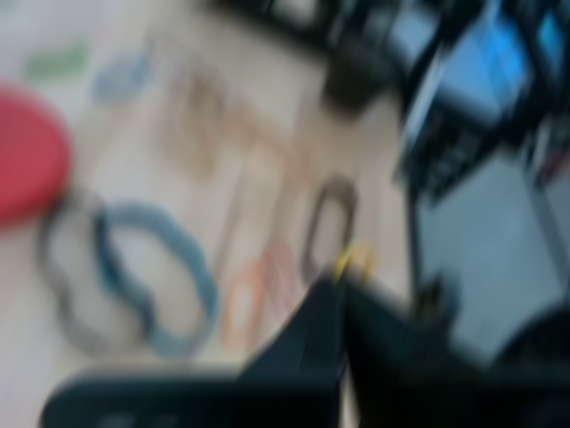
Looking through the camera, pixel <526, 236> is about 217.1 centimetres away.
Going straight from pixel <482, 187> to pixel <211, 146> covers 221.8 centimetres.
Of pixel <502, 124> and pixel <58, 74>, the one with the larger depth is pixel <502, 124>.
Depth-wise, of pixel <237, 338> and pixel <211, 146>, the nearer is pixel <237, 338>.
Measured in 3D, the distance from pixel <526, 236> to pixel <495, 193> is 30.6 centimetres.
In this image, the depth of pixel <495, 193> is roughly 229.0 centimetres.
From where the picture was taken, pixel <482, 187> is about 226.4 centimetres away.
